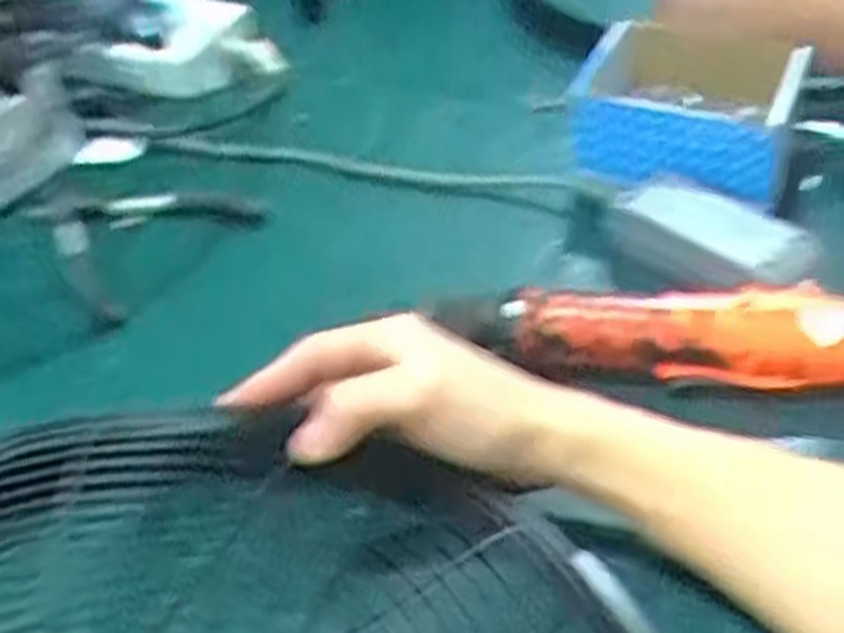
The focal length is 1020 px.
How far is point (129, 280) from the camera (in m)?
0.64
